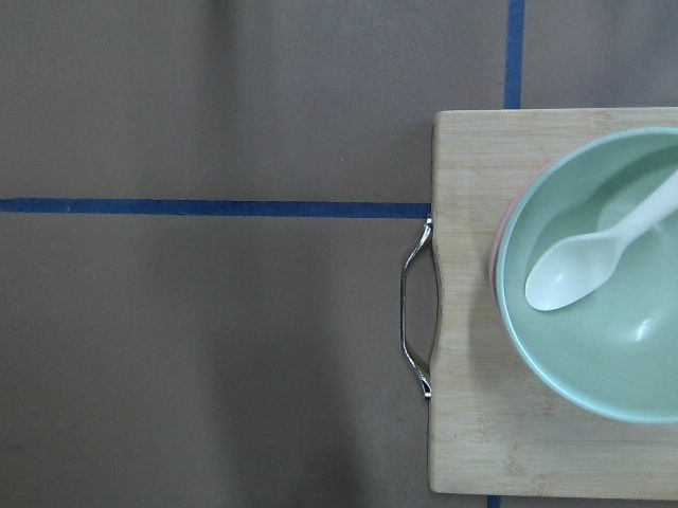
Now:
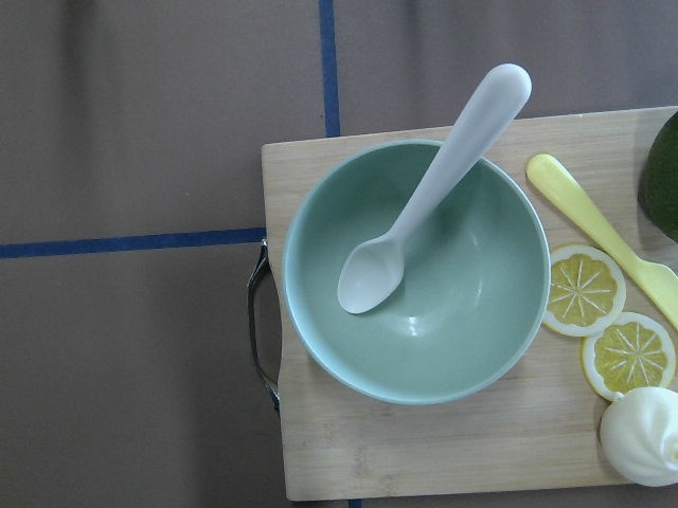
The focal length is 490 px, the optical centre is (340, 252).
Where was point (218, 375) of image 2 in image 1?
[362, 357]
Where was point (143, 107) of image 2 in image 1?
[298, 56]
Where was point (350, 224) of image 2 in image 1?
[548, 212]
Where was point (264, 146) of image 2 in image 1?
[440, 113]
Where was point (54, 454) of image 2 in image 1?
[180, 425]
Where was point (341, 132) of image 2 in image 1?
[522, 103]
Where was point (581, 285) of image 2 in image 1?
out of view
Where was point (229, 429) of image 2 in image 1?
[369, 413]
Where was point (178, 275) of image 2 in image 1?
[325, 248]
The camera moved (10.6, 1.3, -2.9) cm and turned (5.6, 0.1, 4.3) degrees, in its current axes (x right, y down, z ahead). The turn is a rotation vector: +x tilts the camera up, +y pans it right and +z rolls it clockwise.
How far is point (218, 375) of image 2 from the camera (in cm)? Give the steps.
Same point in image 1: (362, 357)
Lens distortion: small
With the camera's turn undone = (362, 357) rotated by (-5.6, -0.1, -4.3) degrees = (372, 406)
Shift in x = 372 − 218 = 154 px
Pixels from centre = 372 − 340 = 32 px
Depth = (focal length × move right − pixels from centre × move ahead) / shift = (490 × 10.6 − 32 × (-2.9)) / 154 = (5194 − (-92.8)) / 154 = 5286.8 / 154 = 34.3 cm
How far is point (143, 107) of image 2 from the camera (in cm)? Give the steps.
Same point in image 1: (298, 56)
Lens distortion: small
With the camera's turn undone = (298, 56) rotated by (-5.6, -0.1, -4.3) degrees = (286, 113)
Shift in x = 286 − 143 = 143 px
Pixels from centre = 286 − 340 = -54 px
Depth = (focal length × move right − pixels from centre × move ahead) / shift = (490 × 10.6 − (-54) × (-2.9)) / 143 = (5194 − 156.6) / 143 = 5037.4 / 143 = 35.2 cm
